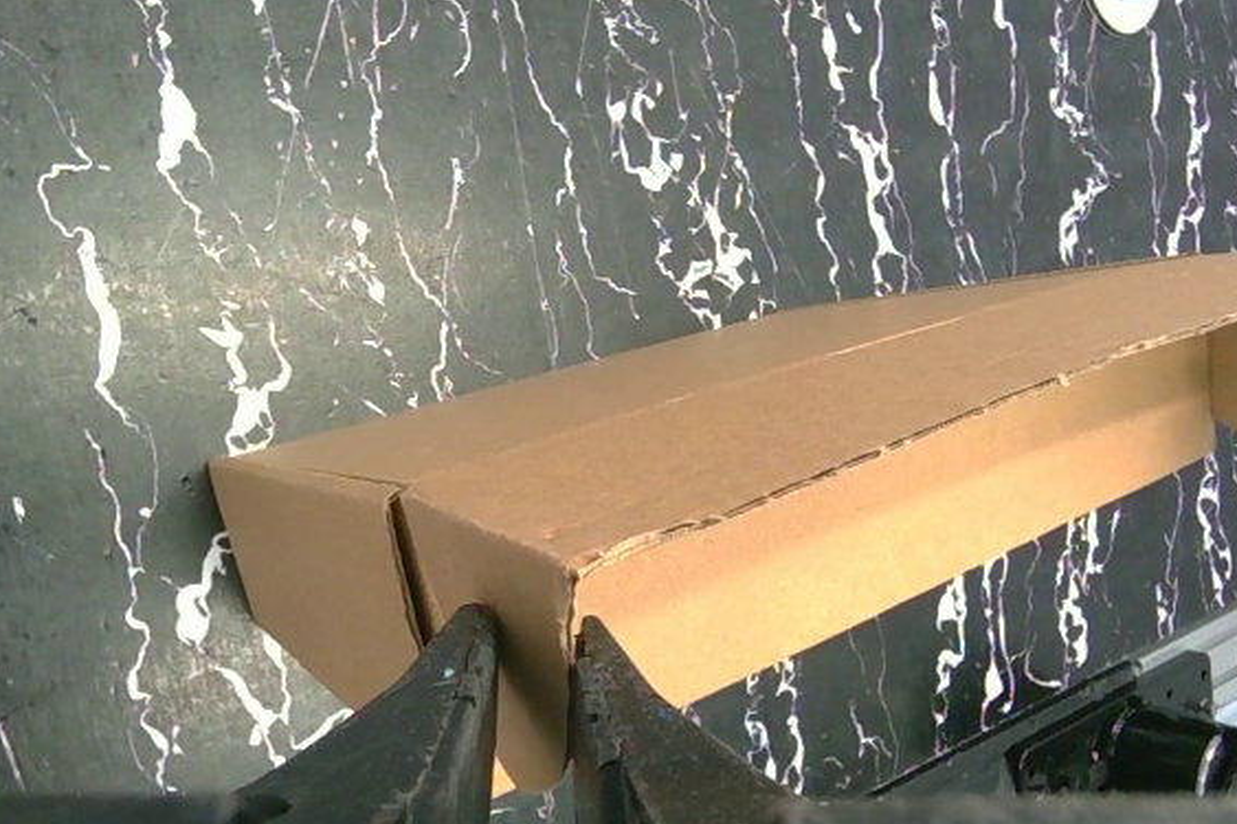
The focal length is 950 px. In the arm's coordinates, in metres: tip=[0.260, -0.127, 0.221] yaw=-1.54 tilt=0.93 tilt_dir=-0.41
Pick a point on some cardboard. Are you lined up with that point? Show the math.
Cardboard: at (849, 418)
Spot straight below the gripper: (237, 517)
Gap right in the image ≈ 0.059 m
Gap up in the image ≈ 0.031 m
Image right, in the arm's axes = (cos(yaw), sin(yaw)) = (cos(-1.54), sin(-1.54)) = (0.031, -1.000)
Image up, in the arm's axes = (-sin(yaw), cos(yaw)) = (1.000, 0.031)
Move = gap right · image right + gap up · image up = 0.059 · (0.031, -1.000) + 0.031 · (1.000, 0.031) = (0.033, -0.058) m
New position = tip + move = (0.260, -0.127) + (0.033, -0.058) = (0.293, -0.185) m
Distance to move = √(0.033² + (-0.058)²) = 0.067 m
Lined up (within 0.02 m)? 0.067 ≥ 0.02, so no
